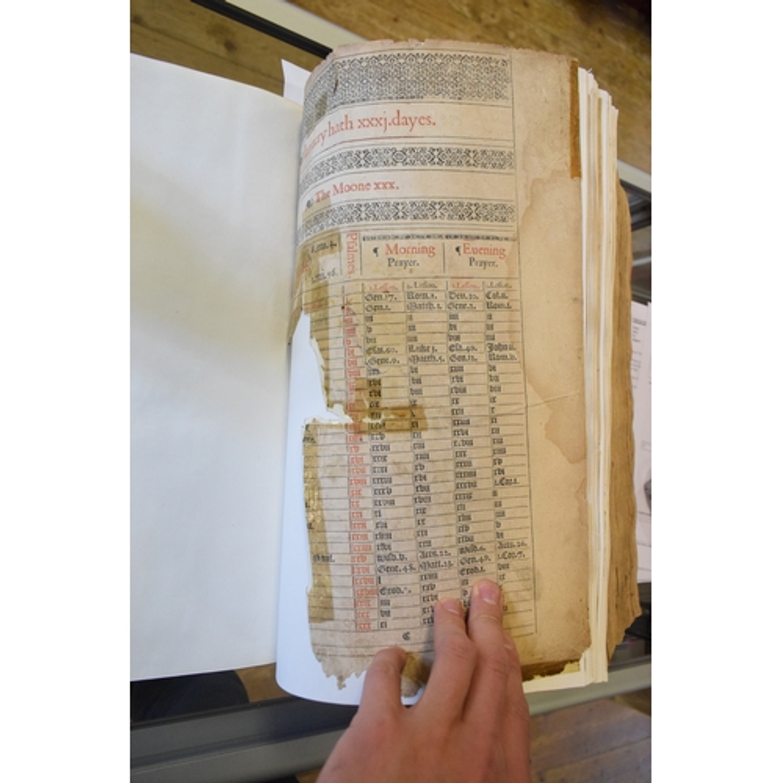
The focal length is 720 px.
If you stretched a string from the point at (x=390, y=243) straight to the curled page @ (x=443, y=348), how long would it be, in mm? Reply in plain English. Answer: Measured point to point, the point at (x=390, y=243) and the curled page @ (x=443, y=348) are 64 millimetres apart.
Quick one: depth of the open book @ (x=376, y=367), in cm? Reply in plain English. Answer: The open book @ (x=376, y=367) is at a depth of 39.4 centimetres.
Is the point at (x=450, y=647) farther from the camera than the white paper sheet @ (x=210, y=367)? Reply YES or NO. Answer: NO.
